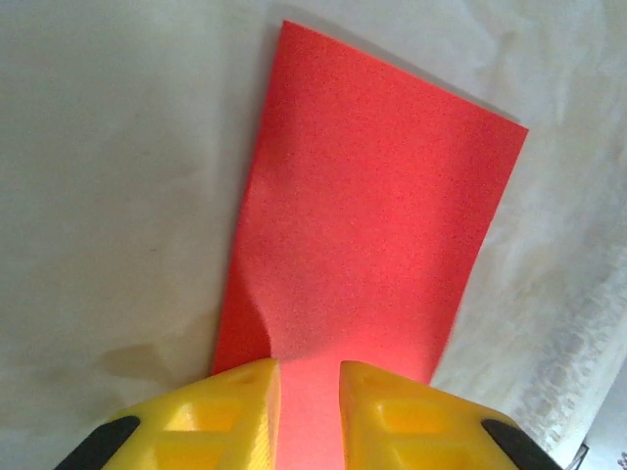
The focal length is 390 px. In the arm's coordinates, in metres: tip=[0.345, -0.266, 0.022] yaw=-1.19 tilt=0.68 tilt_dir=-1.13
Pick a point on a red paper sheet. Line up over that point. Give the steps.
Red paper sheet: at (379, 173)
Spot straight below the gripper: (295, 365)
Error right in the image ≈ 0.025 m
Error up in the image ≈ 0.046 m
Image right, in the arm's axes = (cos(yaw), sin(yaw)) = (cos(-1.19), sin(-1.19)) = (0.372, -0.928)
Image up, in the arm's axes = (-sin(yaw), cos(yaw)) = (0.928, 0.372)
Move = error right * image right + error up * image up = 0.025 * (0.372, -0.928) + 0.046 * (0.928, 0.372) = (0.052, -0.006) m
Target = tip + move = (0.345, -0.266) + (0.052, -0.006) = (0.397, -0.272) m
Distance to move = sqrt(0.052^2 + (-0.006)^2) = 0.052 m
Lined up already (within 0.02 m)? 0.052 >= 0.02, so no
